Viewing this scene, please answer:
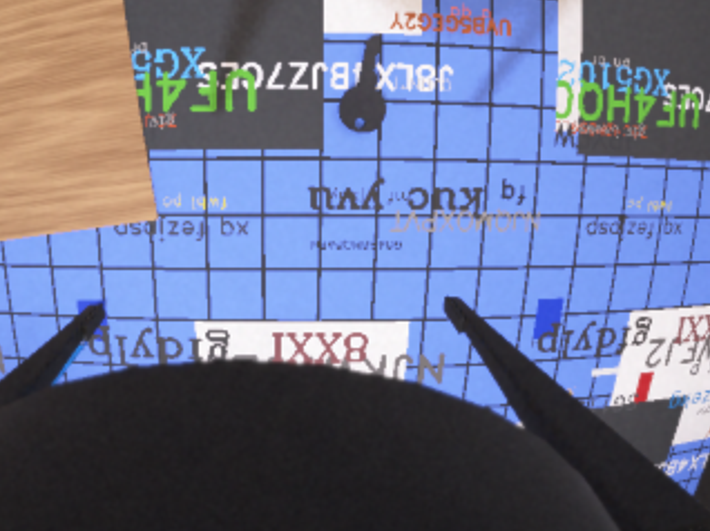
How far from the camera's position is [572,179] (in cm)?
24.6

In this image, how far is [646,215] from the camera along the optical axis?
0.26 metres

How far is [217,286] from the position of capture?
0.792 feet

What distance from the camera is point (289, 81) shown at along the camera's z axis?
22.0cm

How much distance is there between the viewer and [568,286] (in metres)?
0.26

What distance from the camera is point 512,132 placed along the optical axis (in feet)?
0.78

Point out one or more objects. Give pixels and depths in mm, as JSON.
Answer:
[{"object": "key", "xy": [365, 94], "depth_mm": 222}]

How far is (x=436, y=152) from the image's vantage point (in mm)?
235

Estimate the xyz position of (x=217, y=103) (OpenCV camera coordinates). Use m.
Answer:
(-0.052, -0.062, 0.219)

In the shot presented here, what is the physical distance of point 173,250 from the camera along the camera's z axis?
0.23 metres

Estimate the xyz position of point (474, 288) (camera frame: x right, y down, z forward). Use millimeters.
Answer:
(51, 10, 255)
